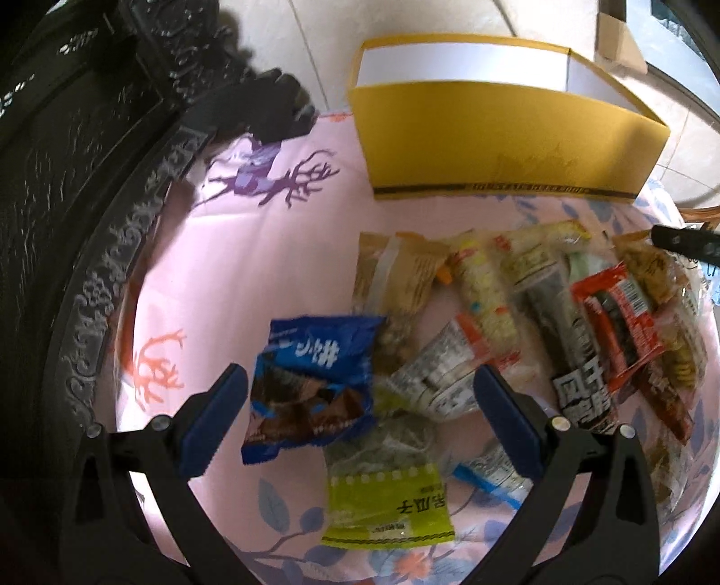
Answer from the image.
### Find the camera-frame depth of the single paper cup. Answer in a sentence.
I can't tell, because I don't see any single paper cup.

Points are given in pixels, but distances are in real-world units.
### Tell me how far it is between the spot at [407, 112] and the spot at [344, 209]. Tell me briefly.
11.9 cm

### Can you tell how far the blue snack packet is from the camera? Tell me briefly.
14.8 cm or so.

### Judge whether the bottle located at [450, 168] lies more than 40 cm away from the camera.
No bottle in view, so I can't say.

